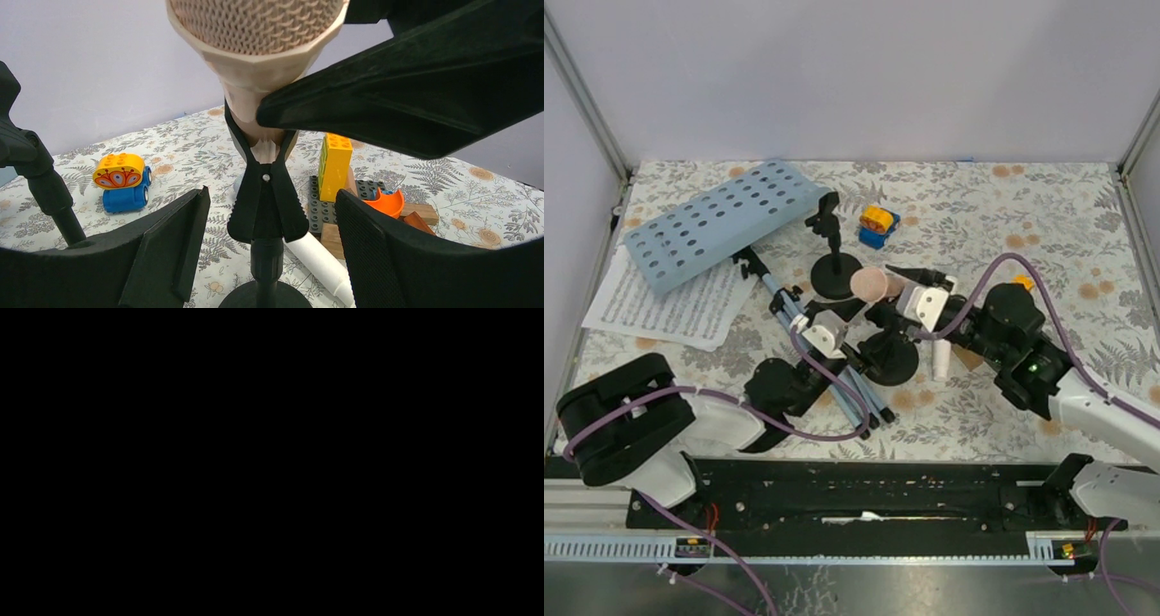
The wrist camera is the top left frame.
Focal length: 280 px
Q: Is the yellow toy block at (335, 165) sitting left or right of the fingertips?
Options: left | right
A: right
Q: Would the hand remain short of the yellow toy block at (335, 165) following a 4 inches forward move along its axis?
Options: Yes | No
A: Yes
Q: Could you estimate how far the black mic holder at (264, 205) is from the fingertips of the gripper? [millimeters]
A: 24 millimeters.
